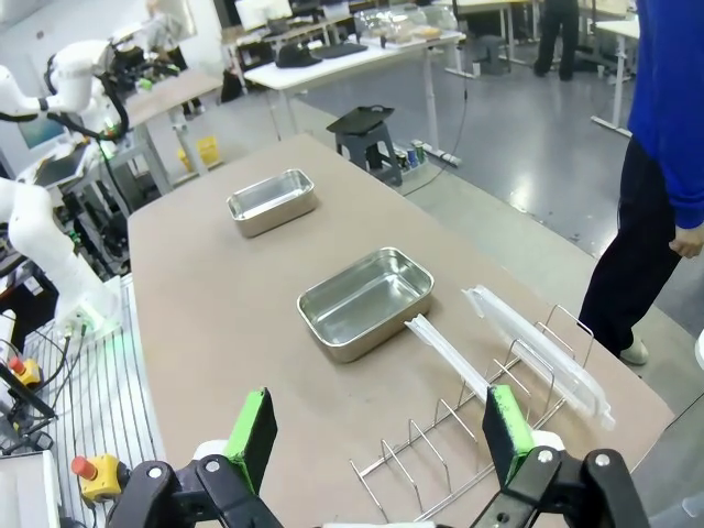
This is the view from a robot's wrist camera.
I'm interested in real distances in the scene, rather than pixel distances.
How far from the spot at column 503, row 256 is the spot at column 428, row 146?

1.23 meters.

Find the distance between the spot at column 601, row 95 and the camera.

3.24 meters.

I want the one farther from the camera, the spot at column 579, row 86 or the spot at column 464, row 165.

The spot at column 579, row 86.

